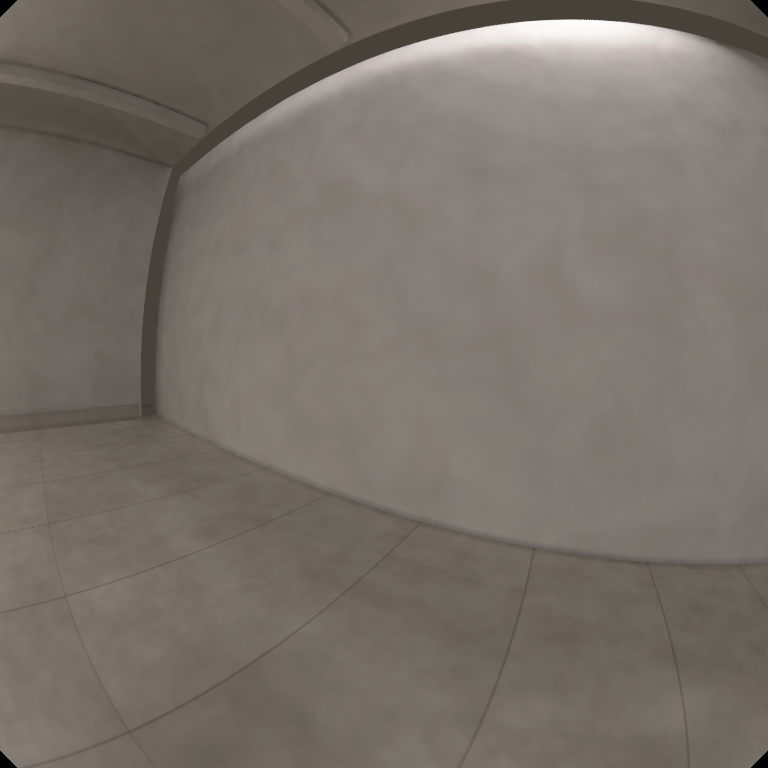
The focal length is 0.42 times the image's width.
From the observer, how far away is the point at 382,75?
154.6 centimetres

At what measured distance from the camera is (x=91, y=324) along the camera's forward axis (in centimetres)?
236.8

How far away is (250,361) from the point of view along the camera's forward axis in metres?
2.198

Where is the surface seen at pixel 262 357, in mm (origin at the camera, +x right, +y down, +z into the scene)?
(-850, -185, 2125)

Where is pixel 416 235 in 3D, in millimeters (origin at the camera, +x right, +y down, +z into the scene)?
(166, -760, 1513)

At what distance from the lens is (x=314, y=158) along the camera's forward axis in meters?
1.854

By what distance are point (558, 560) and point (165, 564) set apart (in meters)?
1.664

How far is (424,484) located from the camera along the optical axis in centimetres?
155.2

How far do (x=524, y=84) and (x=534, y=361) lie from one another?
5.265ft

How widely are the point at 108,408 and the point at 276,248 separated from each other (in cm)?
268.2

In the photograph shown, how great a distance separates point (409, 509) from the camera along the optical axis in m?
1.599

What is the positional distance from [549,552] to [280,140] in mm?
3382

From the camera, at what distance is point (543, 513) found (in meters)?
1.255

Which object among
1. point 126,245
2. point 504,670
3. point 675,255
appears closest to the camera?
point 504,670

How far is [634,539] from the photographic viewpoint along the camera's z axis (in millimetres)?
1022

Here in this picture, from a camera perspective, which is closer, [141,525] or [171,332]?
[141,525]

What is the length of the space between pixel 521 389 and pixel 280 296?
1.596 meters

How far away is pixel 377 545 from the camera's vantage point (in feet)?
4.331

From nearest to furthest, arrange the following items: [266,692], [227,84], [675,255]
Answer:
[266,692], [675,255], [227,84]

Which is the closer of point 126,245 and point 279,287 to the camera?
point 279,287

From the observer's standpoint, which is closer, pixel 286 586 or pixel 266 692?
pixel 266 692

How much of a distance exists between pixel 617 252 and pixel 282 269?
1961 millimetres

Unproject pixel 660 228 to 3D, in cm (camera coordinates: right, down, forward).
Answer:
(121.6, -68.4, 91.3)
